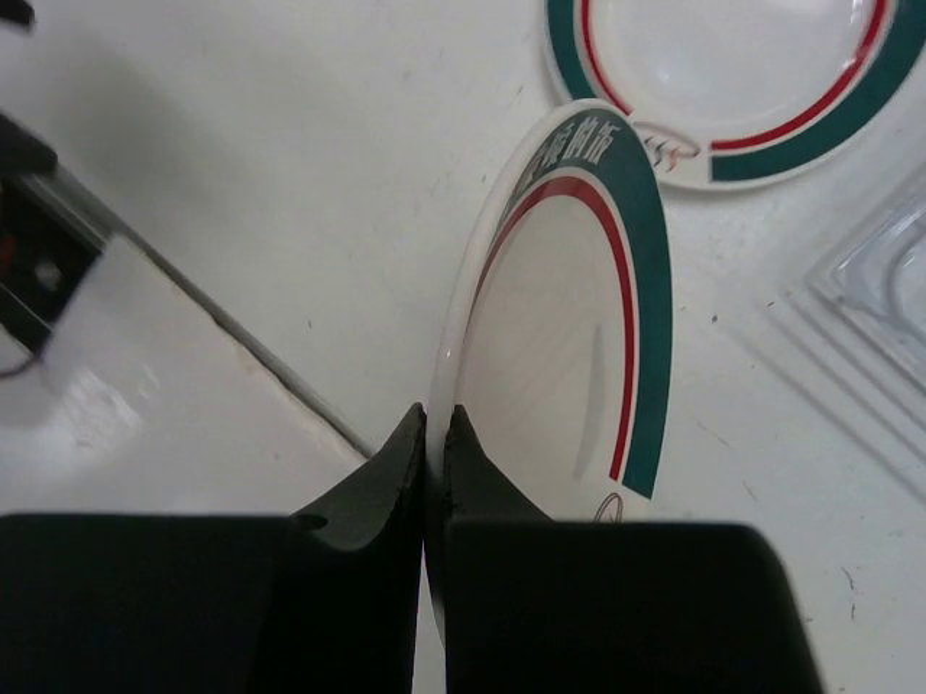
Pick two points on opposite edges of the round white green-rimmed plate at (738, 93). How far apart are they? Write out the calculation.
Real size ~ 17.1 cm
Edge pixels: (565, 94), (893, 94)
Size in pixels = 893 - 565 = 328 px
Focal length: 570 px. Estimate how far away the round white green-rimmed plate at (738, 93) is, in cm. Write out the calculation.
Depth = focal length * real size / size in pixels = 570 * 17.1 / 328 = 29.7 cm
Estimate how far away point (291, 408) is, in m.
0.399
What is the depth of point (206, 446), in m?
0.415
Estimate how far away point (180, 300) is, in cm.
40.2
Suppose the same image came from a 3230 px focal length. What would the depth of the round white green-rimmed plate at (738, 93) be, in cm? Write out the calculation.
Depth = focal length * real size / size in pixels = 3230 * 17.1 / 328 = 168.4 cm
